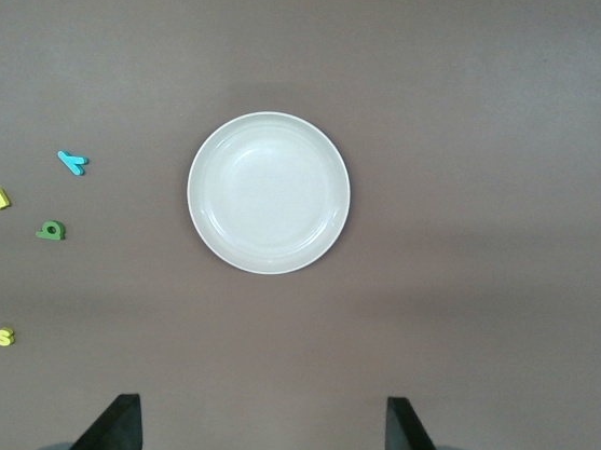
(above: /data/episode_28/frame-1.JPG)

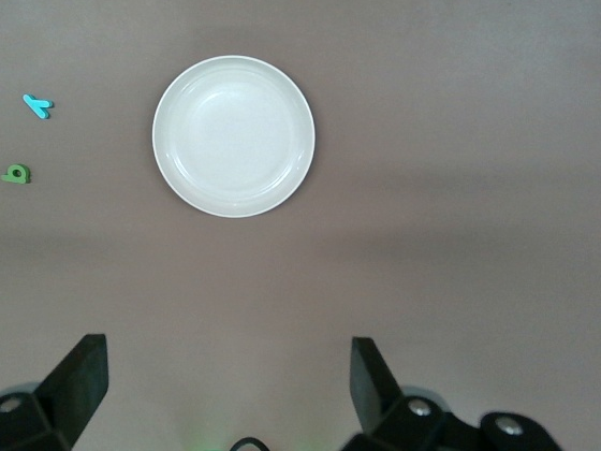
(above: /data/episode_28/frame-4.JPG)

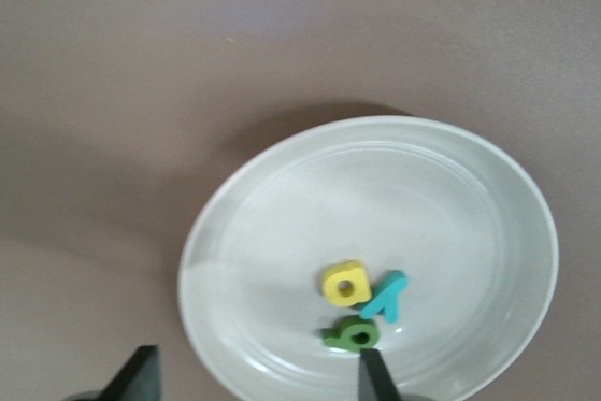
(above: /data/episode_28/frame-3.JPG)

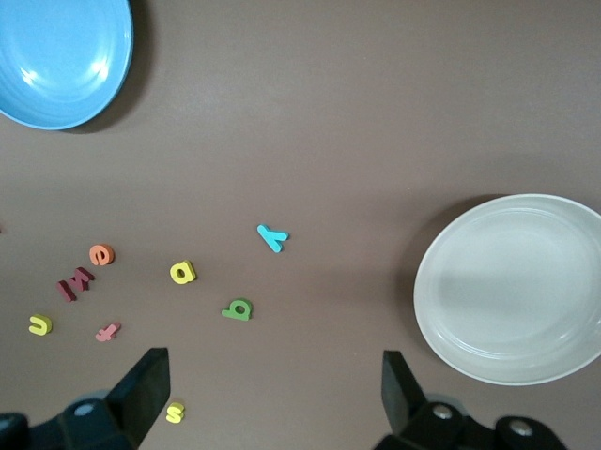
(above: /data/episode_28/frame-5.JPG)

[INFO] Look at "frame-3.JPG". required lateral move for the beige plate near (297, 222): Right.
